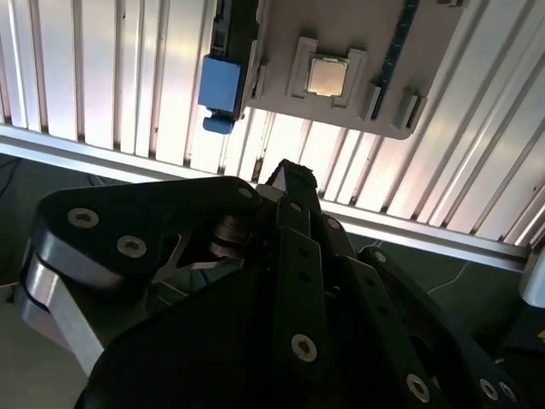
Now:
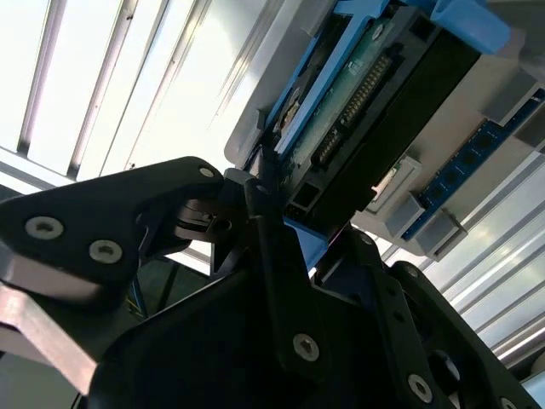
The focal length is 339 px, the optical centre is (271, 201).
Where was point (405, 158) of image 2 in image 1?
[350, 51]
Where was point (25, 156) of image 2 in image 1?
[84, 145]
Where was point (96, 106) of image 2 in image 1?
[119, 91]
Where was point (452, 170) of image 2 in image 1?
[393, 48]
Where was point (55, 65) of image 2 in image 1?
[86, 69]
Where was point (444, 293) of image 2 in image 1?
[444, 171]
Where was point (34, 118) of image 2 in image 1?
[83, 113]
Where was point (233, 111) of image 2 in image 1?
hidden
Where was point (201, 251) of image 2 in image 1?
hidden
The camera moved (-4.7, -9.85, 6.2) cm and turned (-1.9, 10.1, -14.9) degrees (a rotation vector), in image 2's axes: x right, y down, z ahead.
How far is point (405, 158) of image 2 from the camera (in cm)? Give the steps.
Match in image 1: (350, 51)
Lens distortion: small
Without the rotation = (350, 51) rotated by (1.9, -10.1, 14.9) degrees = (326, 60)
Disparity in y = 60 − 158 = -98 px
Pixels from centre = 60 − 201 = -141 px
Depth = (focal length × move down − pixels from centre × move ahead) / disparity = (339 × (-9.85) − (-141) × 6.2) / (-98) = (-3339.15 − (-874.2)) / (-98) = -2464.95 / (-98) = 25.2 cm
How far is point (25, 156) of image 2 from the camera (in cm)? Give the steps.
Match in image 1: (84, 145)
Lens distortion: small
Without the rotation = (84, 145) rotated by (1.9, -10.1, 14.9) degrees = (21, 65)
Disparity in y = 65 − 156 = -91 px
Pixels from centre = 65 − 201 = -136 px
Depth = (focal length × move down − pixels from centre × move ahead) / disparity = (339 × (-9.85) − (-136) × 6.2) / (-91) = (-3339.15 − (-843.2)) / (-91) = -2495.95 / (-91) = 27.4 cm
